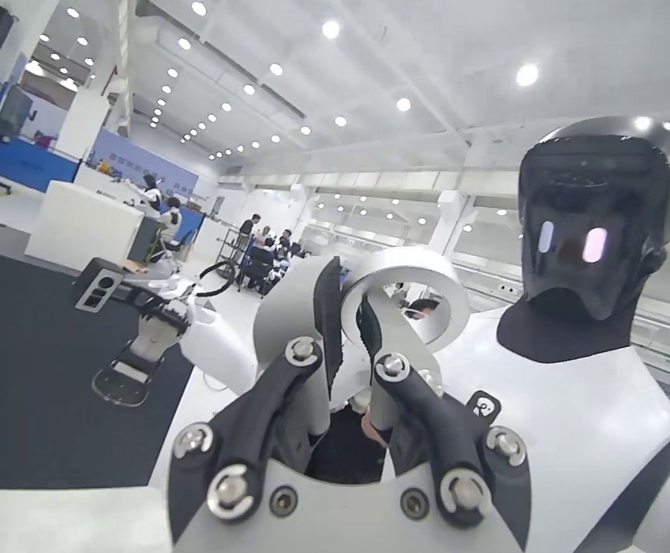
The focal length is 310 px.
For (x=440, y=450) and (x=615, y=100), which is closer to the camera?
(x=440, y=450)

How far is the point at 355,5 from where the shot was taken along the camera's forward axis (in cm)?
369.0

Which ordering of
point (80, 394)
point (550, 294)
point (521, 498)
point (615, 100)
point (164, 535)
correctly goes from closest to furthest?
point (521, 498)
point (550, 294)
point (164, 535)
point (80, 394)
point (615, 100)

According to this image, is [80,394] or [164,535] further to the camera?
[80,394]

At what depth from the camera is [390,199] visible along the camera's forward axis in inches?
282.09

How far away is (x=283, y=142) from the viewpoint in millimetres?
7669

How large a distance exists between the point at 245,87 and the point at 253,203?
2333mm

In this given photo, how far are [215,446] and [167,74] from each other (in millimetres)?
8485

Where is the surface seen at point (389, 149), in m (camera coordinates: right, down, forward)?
(1.101, -2.566, 6.270)

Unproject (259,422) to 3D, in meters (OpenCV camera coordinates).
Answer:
(-0.018, 0.034, 0.071)

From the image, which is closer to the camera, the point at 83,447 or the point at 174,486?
the point at 174,486

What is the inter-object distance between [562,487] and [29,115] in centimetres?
762.8

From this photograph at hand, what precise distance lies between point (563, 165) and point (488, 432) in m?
0.358

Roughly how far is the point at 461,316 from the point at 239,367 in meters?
0.549

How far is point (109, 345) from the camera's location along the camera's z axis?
103.6 cm

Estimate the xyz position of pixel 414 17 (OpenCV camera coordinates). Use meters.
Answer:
(0.922, -3.026, 3.527)

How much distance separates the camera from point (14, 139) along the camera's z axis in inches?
184.90

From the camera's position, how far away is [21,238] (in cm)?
102.8

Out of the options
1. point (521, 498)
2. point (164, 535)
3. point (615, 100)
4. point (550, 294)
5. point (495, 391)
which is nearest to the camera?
point (521, 498)

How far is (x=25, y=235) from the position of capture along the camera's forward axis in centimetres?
107.4

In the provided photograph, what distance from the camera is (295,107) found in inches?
253.17

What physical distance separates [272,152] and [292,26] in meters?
3.505

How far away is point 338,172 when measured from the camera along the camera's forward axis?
297.38 inches
